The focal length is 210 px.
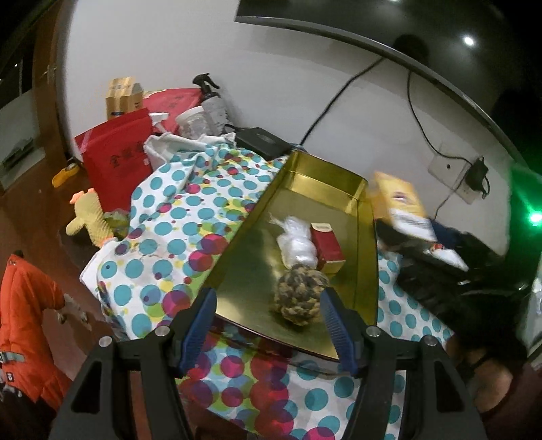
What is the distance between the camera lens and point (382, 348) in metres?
0.061

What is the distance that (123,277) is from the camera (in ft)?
0.615

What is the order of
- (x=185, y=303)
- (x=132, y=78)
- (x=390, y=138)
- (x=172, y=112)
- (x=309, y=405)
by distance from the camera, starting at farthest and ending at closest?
1. (x=172, y=112)
2. (x=390, y=138)
3. (x=132, y=78)
4. (x=185, y=303)
5. (x=309, y=405)

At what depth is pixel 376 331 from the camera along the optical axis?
0.071 meters

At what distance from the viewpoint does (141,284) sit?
18.8cm

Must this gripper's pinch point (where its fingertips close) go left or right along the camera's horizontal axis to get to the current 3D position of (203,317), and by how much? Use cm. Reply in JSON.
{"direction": "left", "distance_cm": 3.0}

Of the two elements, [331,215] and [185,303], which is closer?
[185,303]

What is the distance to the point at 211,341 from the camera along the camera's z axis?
0.558ft

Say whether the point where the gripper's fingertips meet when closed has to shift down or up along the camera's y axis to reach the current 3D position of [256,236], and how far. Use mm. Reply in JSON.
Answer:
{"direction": "up", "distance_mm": 31}

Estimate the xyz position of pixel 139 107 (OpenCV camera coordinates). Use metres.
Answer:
(-0.279, -0.275, 0.327)

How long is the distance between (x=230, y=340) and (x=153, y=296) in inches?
3.57

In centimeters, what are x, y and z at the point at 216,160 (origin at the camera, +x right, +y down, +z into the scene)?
(-10.3, -14.8, 39.8)

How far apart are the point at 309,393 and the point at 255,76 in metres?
0.593

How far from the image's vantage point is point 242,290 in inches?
8.28

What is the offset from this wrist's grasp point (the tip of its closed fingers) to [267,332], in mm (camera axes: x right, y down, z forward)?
(0, 62, 56)

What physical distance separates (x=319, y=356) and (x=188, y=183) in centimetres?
31.6

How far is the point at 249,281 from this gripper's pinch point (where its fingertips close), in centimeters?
9.3

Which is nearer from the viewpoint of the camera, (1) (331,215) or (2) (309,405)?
(2) (309,405)

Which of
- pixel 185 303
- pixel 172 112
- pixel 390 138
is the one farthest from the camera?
pixel 172 112

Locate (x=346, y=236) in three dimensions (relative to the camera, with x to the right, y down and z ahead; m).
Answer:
(0.122, 0.004, 0.307)

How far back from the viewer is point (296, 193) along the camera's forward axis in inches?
13.96

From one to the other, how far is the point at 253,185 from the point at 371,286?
245 mm

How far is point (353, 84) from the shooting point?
33.4 centimetres

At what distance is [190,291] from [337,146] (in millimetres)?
436

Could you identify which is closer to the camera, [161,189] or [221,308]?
[221,308]

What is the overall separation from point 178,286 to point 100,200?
9.99 inches

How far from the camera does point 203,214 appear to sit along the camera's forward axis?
27.8 centimetres
